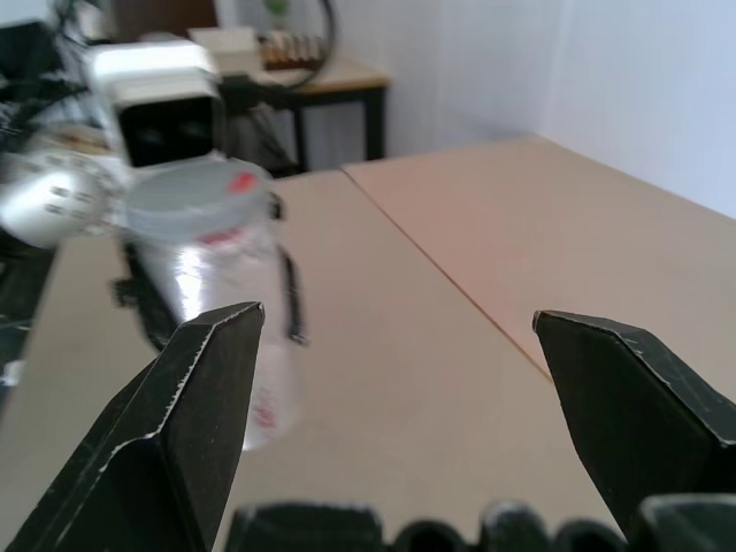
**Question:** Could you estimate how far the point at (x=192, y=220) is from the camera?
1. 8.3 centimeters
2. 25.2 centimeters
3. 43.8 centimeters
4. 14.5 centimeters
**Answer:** 4

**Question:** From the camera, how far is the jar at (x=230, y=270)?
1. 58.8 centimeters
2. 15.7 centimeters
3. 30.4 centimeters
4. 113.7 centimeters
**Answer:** 2

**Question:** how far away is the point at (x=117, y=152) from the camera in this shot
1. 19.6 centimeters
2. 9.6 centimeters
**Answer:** 1

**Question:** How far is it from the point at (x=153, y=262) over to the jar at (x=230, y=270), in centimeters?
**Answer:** 2.7 centimeters

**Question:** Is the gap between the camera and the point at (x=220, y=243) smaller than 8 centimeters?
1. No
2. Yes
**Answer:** 1

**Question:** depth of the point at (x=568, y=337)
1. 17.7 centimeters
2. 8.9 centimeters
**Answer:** 2

